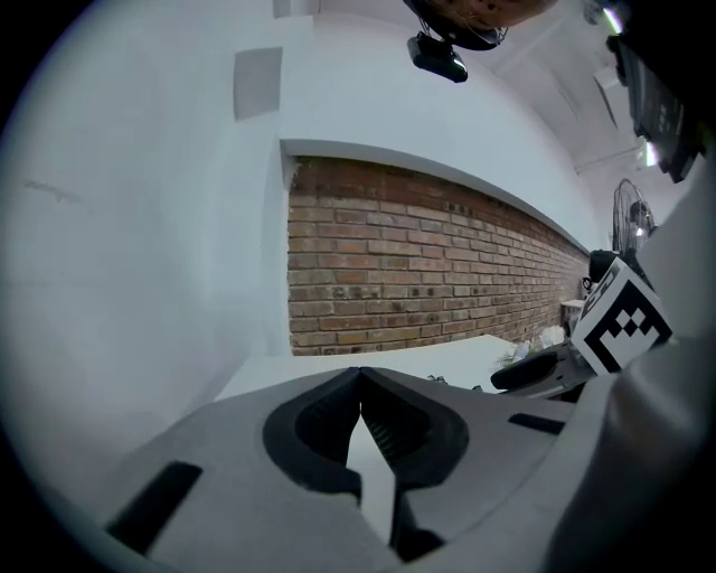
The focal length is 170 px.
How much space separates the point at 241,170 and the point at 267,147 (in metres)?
0.10

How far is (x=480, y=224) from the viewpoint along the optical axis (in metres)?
0.78

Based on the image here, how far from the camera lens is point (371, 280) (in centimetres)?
65.8

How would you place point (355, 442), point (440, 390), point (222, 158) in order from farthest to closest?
point (222, 158)
point (355, 442)
point (440, 390)

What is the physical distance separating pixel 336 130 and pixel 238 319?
2.145 feet

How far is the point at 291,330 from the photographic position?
598mm

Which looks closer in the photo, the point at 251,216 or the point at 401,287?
the point at 251,216

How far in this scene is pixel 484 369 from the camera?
1.071 feet

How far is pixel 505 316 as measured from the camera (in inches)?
33.62

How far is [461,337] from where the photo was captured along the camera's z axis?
2.543 ft

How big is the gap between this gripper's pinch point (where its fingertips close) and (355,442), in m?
0.17

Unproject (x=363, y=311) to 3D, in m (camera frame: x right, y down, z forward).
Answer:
(0.017, 0.101, 0.655)

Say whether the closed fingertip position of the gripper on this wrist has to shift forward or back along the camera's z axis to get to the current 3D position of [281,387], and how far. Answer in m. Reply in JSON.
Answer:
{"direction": "back", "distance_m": 0.033}

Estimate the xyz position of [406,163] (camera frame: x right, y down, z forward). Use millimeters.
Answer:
(191, -489, 574)

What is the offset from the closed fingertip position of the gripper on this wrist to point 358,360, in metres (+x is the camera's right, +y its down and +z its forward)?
(-0.008, 0.138, 0.298)

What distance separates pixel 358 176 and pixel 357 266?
382 mm

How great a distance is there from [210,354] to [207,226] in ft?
1.08

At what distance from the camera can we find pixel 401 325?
2.277 ft

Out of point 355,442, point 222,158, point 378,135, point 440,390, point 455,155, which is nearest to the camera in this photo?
point 440,390

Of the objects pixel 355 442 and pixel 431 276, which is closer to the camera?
pixel 355 442

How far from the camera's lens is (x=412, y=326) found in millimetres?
706

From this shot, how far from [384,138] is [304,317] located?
2.352 ft

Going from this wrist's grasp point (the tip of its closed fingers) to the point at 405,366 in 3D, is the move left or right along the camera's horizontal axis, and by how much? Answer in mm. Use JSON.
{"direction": "right", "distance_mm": 105}

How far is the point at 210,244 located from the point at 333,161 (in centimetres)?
55.6

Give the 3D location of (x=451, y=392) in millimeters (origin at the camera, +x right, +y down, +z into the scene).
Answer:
(46, 53, 70)

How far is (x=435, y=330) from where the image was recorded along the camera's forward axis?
0.74 m

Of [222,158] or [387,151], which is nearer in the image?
[222,158]
